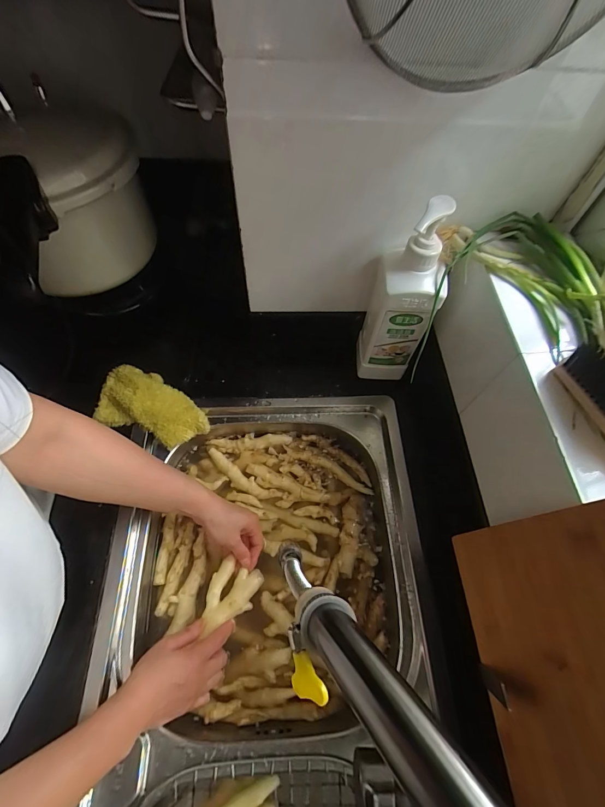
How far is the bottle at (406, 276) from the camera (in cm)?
47.6
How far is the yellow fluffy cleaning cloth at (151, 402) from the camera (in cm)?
53.5
